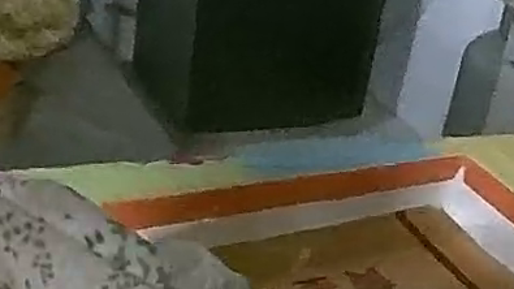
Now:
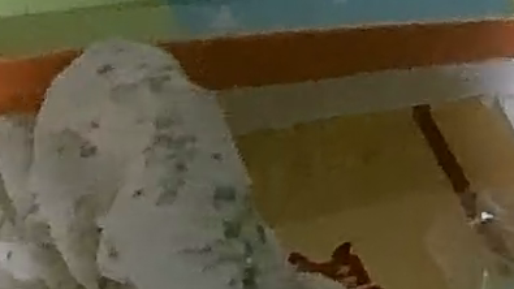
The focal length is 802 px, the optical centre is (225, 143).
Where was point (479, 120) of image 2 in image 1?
[431, 217]
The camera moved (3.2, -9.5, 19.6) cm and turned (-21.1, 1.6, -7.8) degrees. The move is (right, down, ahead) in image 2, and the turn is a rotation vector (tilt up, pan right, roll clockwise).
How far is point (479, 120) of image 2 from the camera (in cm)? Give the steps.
Match in image 1: (431, 217)
Lens distortion: too large to triangulate
Estimated depth ~ 21.8 cm
